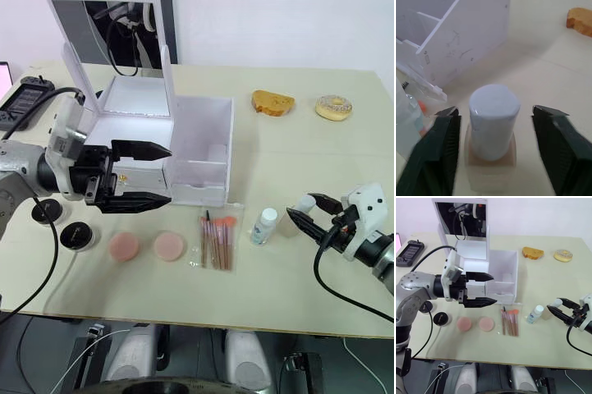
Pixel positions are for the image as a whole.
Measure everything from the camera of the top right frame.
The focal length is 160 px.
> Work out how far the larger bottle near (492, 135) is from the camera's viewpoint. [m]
Roughly 0.08 meters
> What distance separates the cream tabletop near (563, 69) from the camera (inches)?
Roughly 10 inches
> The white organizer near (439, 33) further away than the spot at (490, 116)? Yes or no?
Yes
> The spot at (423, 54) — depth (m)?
Roughly 0.18 meters
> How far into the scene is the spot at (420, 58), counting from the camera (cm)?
Roughly 18 centimeters
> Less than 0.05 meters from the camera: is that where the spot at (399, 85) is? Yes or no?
No
